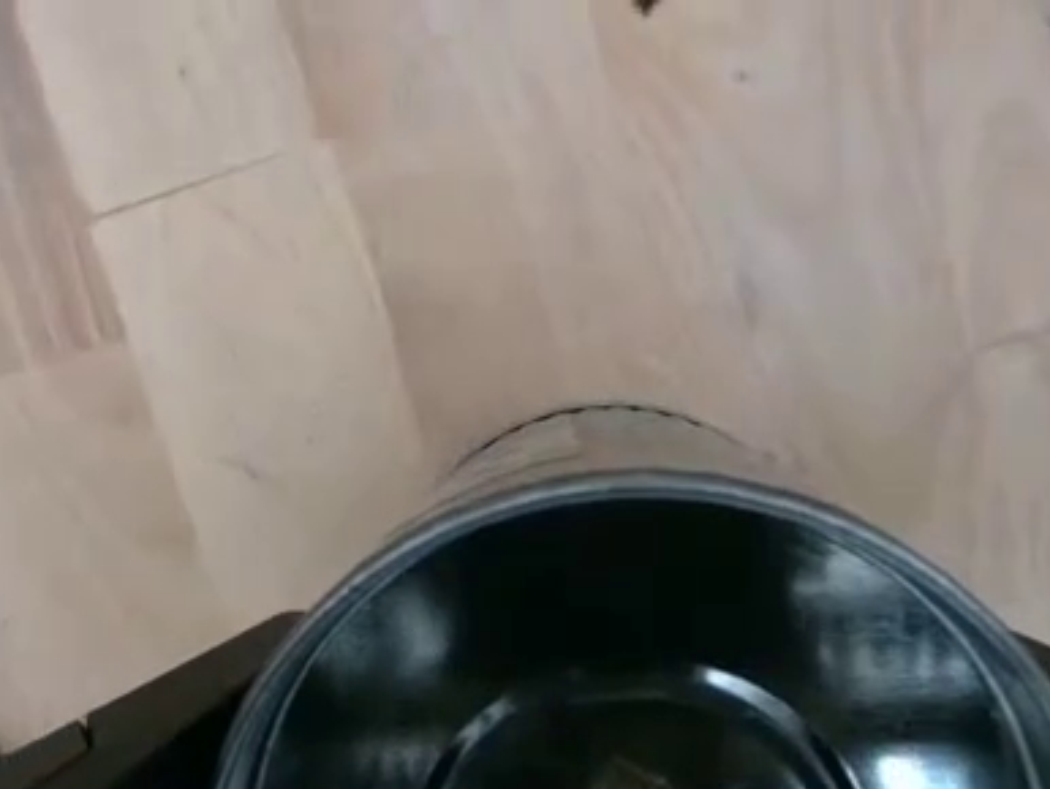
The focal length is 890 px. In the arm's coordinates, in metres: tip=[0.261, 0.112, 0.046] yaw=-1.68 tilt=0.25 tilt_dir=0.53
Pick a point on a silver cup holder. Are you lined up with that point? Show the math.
Silver cup holder: pixel (656, 735)
Where the gripper would land: (613, 646)
Offset right in the picture ≈ 0.006 m
Offset up in the picture ≈ 0.005 m (measured in the arm's xy plane; from this camera angle, the point appears below the landing spot)
Picture right, in the arm's axes = (cos(yaw), sin(yaw)) = (cos(-1.68), sin(-1.68)) = (-0.109, -0.994)
Picture up, in the arm's axes = (-sin(yaw), cos(yaw)) = (0.994, -0.109)
Move = offset right × picture right + offset up × picture up = 0.006 × (-0.109, -0.994) + 0.005 × (0.994, -0.109) = (0.004, -0.007) m
New position = tip + move = (0.261, 0.112) + (0.004, -0.007) = (0.265, 0.105) m
Length of the move = √(0.004² + (-0.007)²) = 0.008 m
Lined up (within 0.02 m)? 0.008 < 0.02, so yes
